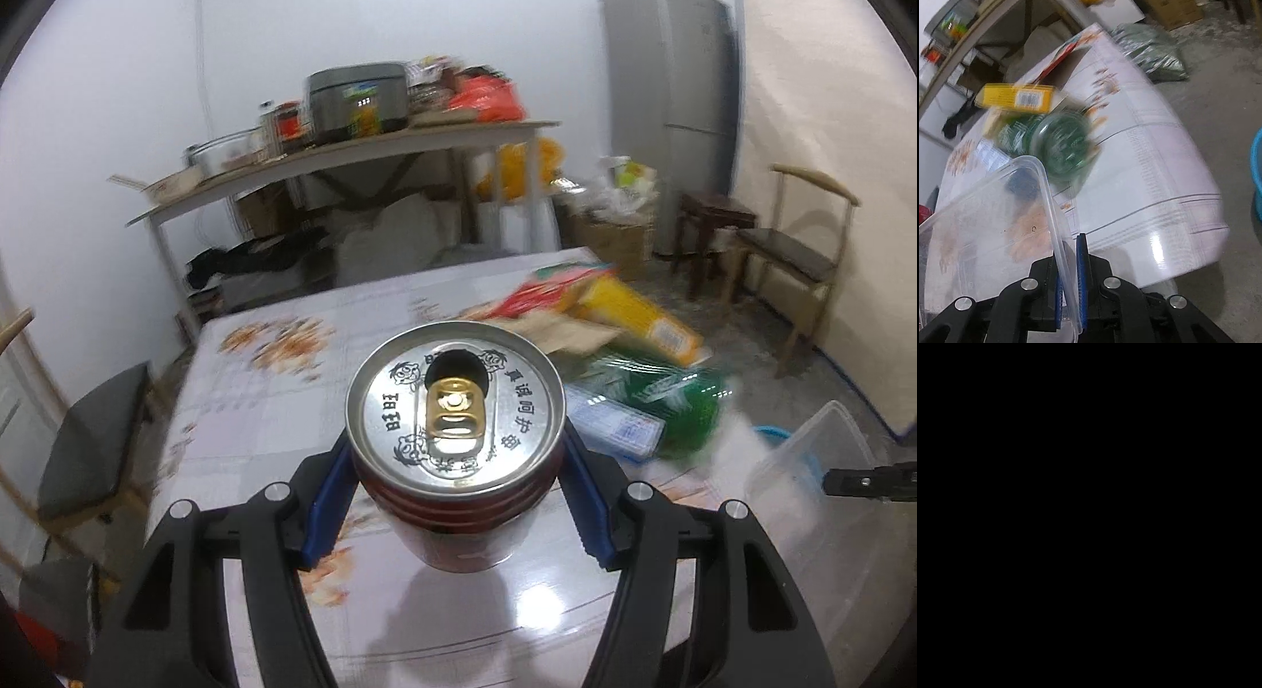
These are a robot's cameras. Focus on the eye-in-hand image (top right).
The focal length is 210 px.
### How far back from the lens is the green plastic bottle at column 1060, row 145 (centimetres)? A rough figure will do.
Around 21 centimetres

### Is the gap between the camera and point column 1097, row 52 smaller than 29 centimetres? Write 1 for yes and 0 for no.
0

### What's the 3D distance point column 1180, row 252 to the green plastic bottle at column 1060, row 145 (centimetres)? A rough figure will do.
Around 14 centimetres

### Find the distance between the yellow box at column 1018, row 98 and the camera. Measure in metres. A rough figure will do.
Around 0.24 metres

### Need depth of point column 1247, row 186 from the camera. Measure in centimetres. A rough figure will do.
Around 52 centimetres

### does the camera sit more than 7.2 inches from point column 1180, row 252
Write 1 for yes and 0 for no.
0

